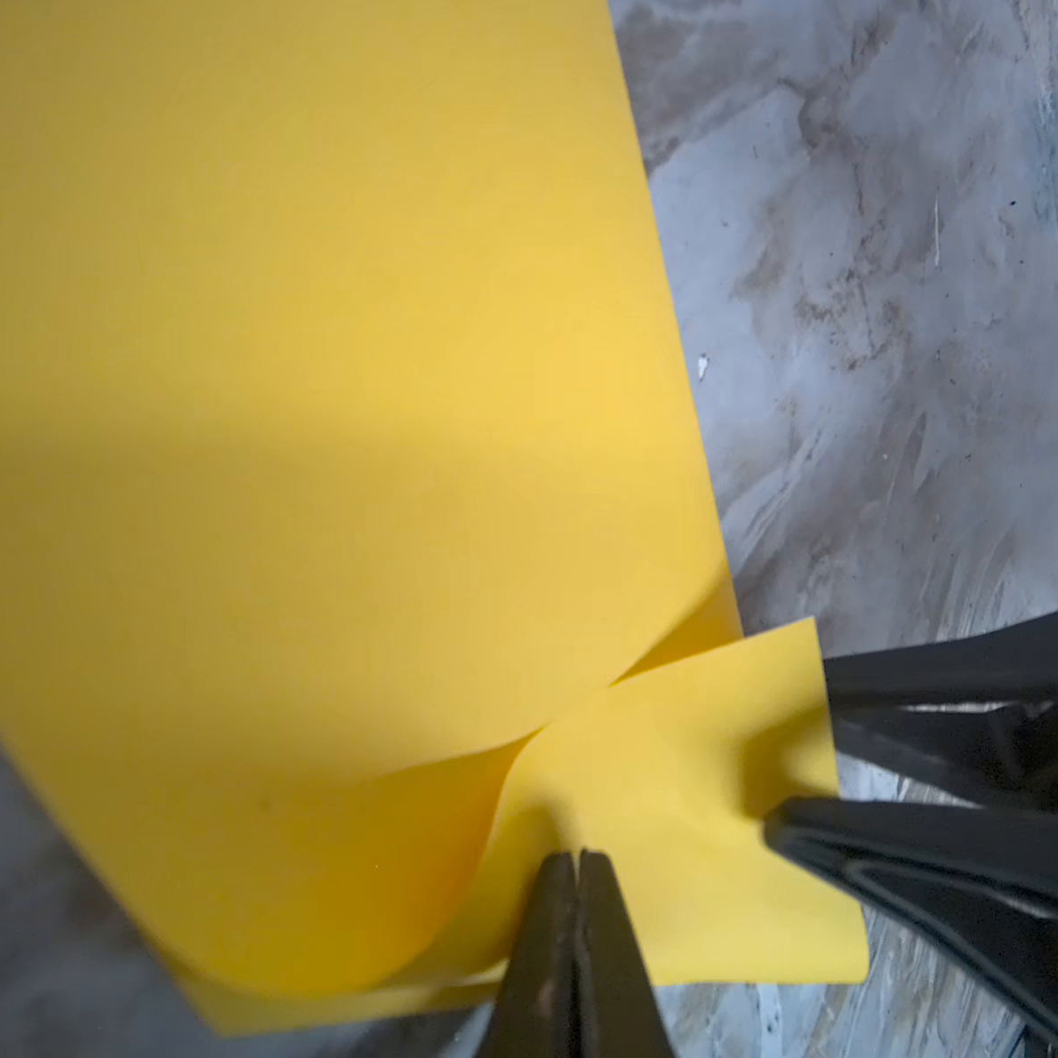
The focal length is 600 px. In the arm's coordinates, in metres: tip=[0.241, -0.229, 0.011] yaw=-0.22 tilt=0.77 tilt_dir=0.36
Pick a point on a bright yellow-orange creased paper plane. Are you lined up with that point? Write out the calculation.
Bright yellow-orange creased paper plane: pixel (210, 322)
Where the gripper would land if lowered vertically: (558, 886)
Error right in the picture ≈ -0.047 m
Error up in the picture ≈ 0.076 m
Picture right, in the arm's axes = (cos(yaw), sin(yaw)) = (cos(-0.22), sin(-0.22)) = (0.976, -0.218)
Picture up, in the arm's axes = (-sin(yaw), cos(yaw)) = (0.218, 0.976)
Move = error right · picture right + error up · picture up = -0.047 · (0.976, -0.218) + 0.076 · (0.218, 0.976) = (-0.029, 0.084) m
Goal = tip + move = (0.241, -0.229) + (-0.029, 0.084) = (0.212, -0.145) m
Distance to move = √((-0.029)² + 0.084²) = 0.089 m
Lined up (within 0.02 m)? 0.089 ≥ 0.02, so no
